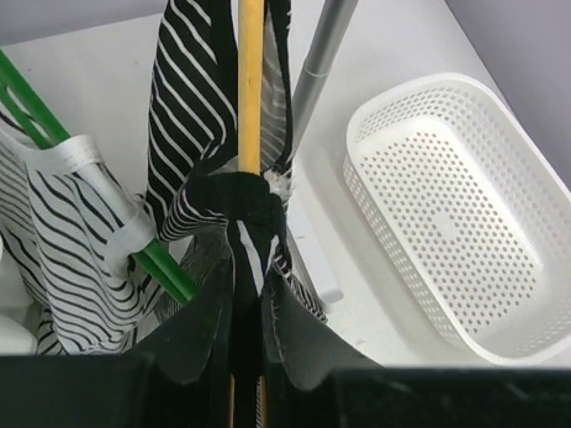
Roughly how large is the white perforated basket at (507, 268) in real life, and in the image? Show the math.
True span ≈ 35.8 cm
Edges: (387, 93), (563, 348)
Span in pixels = √((563 − 387)² + (348 − 93)²) = 310 px
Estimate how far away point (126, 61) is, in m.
0.67
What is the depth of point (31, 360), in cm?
3.5
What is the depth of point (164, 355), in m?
0.08
